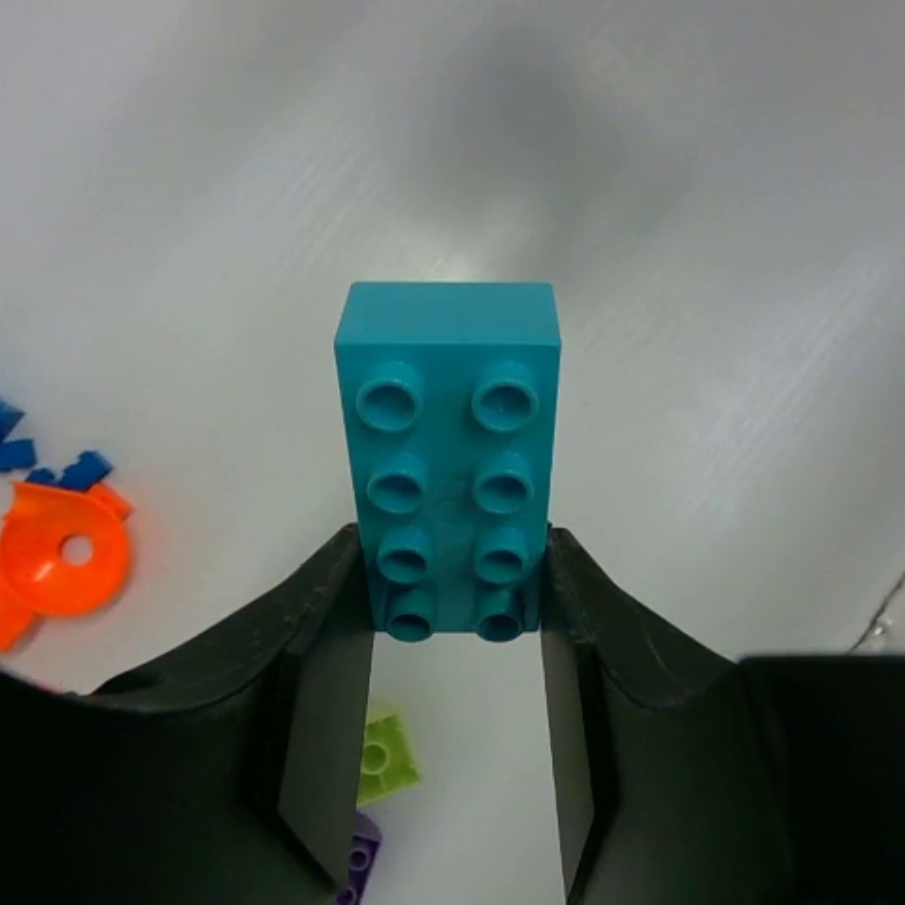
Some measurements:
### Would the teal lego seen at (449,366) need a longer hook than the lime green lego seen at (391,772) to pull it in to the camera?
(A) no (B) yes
(A)

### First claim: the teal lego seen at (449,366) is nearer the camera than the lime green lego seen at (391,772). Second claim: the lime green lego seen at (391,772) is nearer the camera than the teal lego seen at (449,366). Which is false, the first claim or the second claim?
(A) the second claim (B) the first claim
(A)

